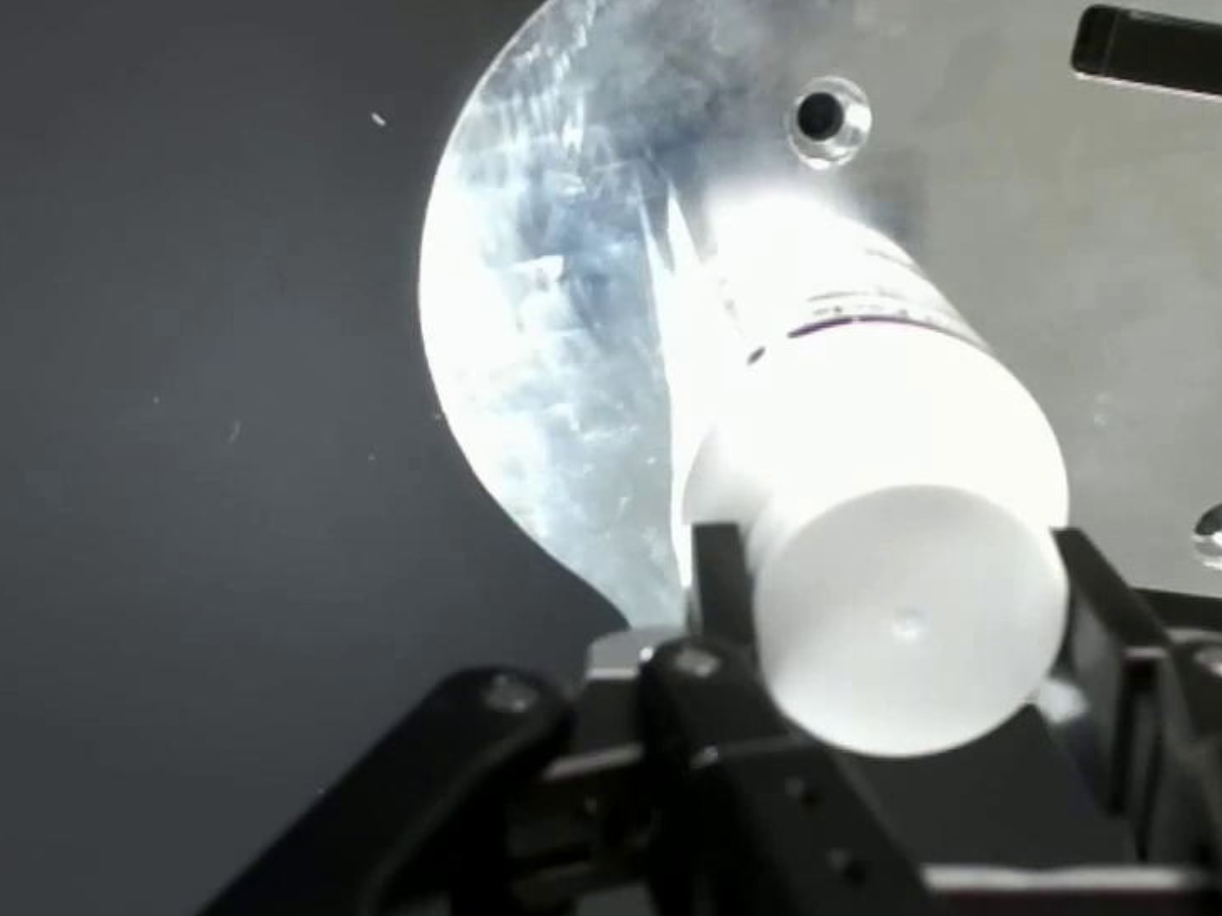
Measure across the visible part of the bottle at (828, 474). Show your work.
Physical size ≈ 5.1 cm
Endpoints: (696, 451), (1068, 517)
Size in pixels = √((1068 − 696)² + (517 − 451)²) = 378 px
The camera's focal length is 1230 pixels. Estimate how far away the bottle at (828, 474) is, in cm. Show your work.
Distance from the camera = focal length × physical size / size in pixels = 1230 × 5.1 / 378 = 16.6 cm
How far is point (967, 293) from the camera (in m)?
0.237
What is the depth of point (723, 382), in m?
0.181
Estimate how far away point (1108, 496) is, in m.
0.254
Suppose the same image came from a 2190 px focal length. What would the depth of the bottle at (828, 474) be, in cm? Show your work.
Distance from the camera = focal length × physical size / size in pixels = 2190 × 5.1 / 378 = 29.5 cm
